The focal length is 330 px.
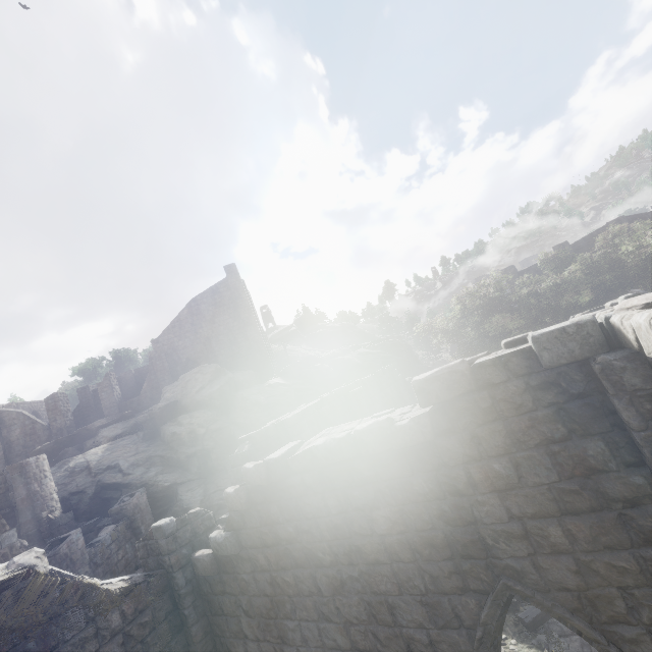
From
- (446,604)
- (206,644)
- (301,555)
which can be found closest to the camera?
(446,604)

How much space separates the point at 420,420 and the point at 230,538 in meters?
4.66

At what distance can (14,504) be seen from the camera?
17672 mm

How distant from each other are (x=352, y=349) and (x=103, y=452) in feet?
78.7

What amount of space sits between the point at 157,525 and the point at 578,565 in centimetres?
768

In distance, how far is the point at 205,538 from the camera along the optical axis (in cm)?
775

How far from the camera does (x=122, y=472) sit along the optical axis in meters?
21.3

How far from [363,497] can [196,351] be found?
1219 inches

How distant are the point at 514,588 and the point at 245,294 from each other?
32.6 metres

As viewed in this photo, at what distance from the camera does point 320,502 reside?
5488 millimetres

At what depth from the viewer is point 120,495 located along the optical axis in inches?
812

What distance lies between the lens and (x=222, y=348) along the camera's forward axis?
1304 inches

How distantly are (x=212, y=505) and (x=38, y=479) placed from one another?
9.63 meters

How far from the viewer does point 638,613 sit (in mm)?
3598

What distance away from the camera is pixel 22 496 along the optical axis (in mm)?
17500

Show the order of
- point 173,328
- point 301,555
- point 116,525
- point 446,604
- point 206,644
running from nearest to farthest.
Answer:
point 446,604
point 301,555
point 206,644
point 116,525
point 173,328

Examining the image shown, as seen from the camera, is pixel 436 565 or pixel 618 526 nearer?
pixel 618 526

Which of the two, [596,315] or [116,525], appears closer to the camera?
[596,315]

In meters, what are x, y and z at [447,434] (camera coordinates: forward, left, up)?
(4.45, -1.66, -1.48)

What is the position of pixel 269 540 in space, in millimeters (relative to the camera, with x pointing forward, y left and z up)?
(6066, 1052, -3991)

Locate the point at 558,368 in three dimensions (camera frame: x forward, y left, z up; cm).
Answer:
(376, -269, -49)

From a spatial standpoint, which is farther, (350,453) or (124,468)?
(124,468)

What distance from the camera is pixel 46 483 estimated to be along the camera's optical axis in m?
18.6
